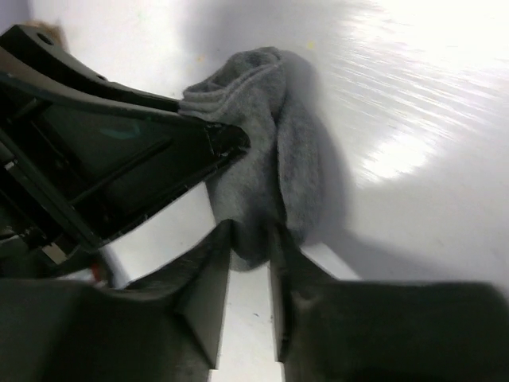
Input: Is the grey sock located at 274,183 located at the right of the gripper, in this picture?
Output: yes
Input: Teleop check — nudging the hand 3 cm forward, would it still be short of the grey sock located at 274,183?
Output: no
